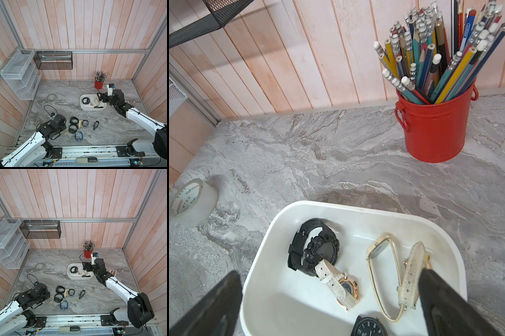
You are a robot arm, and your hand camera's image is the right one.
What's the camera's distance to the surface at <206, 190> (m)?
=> 0.472 metres
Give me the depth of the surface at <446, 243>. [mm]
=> 217 millimetres
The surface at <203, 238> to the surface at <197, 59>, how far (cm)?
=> 46.3 centimetres
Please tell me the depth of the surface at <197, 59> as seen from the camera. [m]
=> 0.575 metres
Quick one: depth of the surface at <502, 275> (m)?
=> 0.237 metres
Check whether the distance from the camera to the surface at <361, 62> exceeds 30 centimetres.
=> yes
